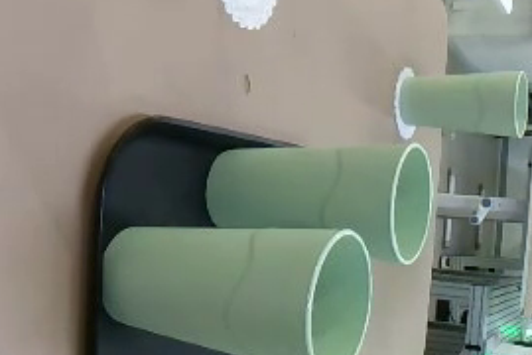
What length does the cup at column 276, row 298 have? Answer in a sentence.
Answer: It's about 17.0 centimetres long.
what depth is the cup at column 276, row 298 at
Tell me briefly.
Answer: 37.3 centimetres.
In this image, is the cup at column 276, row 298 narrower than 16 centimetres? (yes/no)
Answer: yes
